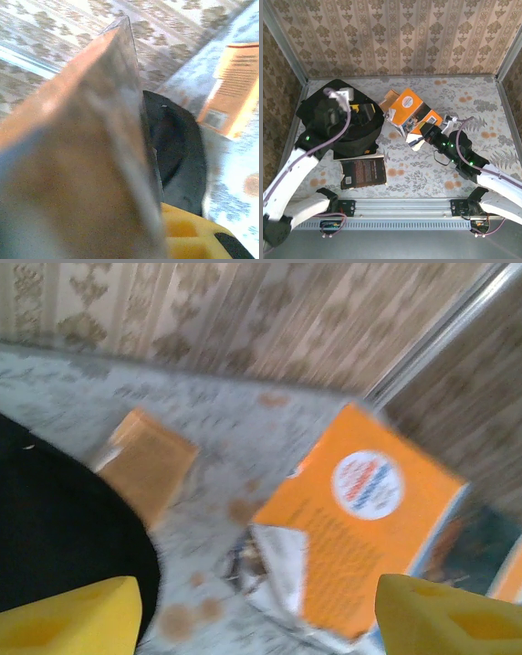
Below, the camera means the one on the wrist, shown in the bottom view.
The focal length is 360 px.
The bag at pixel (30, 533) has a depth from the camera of 29 centimeters.
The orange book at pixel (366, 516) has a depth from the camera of 24 centimeters.
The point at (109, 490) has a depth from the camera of 33 centimeters.
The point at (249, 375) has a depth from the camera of 74 centimeters.
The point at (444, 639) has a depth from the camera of 6 centimeters.
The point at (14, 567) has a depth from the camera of 27 centimeters.
